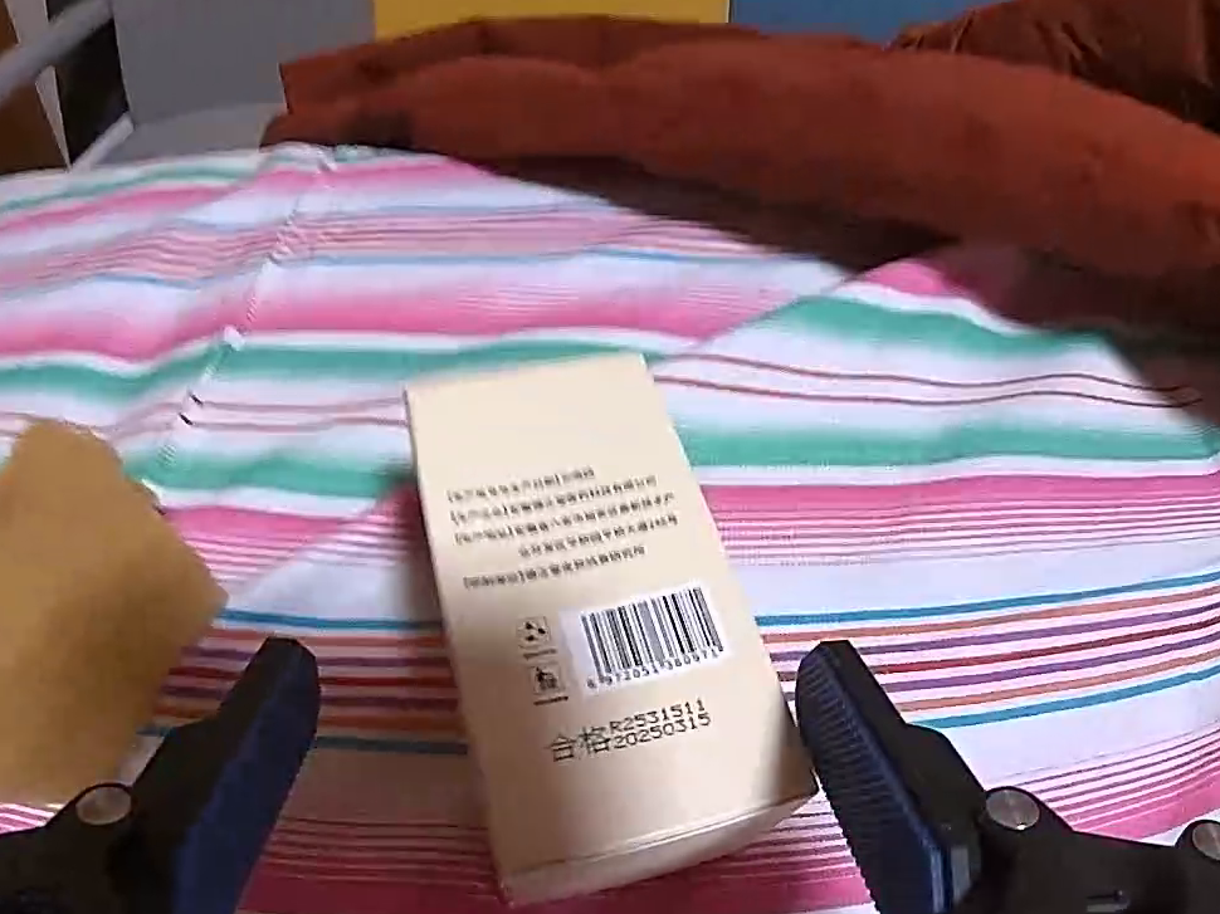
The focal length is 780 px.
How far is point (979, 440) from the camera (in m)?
0.206
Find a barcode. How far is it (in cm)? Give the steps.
Position in the image: (653, 635)
Edge pixels: (584, 653), (714, 617)
Apparent size = √((714 − 584)² + (653 − 617)²) = 135 px
Real size ≈ 2.2 cm
Depth = focal length × real size / apparent size = 780 × 2.2 / 135 = 12.7 cm
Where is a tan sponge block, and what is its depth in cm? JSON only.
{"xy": [30, 646], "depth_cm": 11.6}
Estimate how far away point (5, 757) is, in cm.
10.8
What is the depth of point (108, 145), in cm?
85.1
